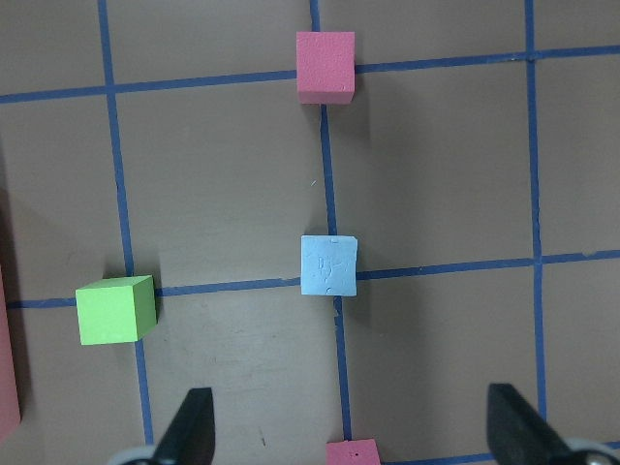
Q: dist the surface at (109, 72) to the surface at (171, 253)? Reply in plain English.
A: Going straight from the surface at (109, 72) to the surface at (171, 253) covers 21.4 cm.
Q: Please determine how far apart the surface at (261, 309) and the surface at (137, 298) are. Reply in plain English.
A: Taking depth into account, the surface at (261, 309) and the surface at (137, 298) are 14.1 cm apart.
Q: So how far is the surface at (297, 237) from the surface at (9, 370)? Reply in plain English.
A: Measured point to point, the surface at (297, 237) and the surface at (9, 370) are 37.7 cm apart.
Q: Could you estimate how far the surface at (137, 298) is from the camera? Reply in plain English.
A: The depth at the surface at (137, 298) is 48.1 cm.
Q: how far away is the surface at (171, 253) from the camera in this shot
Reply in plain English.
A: The depth at the surface at (171, 253) is 53.4 cm.
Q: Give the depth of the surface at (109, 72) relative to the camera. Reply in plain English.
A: The camera is separated from the surface at (109, 72) by 50.3 cm.
